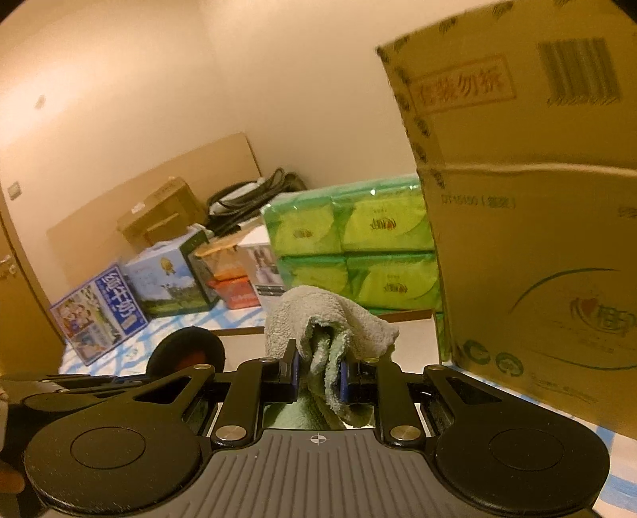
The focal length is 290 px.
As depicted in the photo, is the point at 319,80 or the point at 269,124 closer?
the point at 319,80

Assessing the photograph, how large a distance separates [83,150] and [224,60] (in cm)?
97.5

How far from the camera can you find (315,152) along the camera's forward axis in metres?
1.24

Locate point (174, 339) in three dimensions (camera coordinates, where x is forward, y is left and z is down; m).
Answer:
(0.234, 0.125, 0.056)

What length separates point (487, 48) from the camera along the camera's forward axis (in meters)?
0.14

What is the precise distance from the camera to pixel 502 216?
21.1cm

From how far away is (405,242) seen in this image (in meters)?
0.34

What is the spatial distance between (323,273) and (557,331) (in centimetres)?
32.1

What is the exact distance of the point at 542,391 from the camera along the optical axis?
9.64 inches

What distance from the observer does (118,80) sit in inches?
45.82

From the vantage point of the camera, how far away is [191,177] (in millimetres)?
1526

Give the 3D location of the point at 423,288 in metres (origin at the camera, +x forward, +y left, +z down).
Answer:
(0.355, -0.131, 0.017)

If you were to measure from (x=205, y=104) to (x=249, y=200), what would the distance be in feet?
2.54

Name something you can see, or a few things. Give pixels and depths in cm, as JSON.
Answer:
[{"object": "grey-and-green towel", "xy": [330, 323], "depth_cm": 13.0}]

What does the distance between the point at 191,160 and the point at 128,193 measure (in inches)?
15.95

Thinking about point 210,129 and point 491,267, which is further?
point 210,129

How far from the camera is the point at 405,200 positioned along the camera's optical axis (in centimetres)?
32.2

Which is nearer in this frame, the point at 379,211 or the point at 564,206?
the point at 564,206
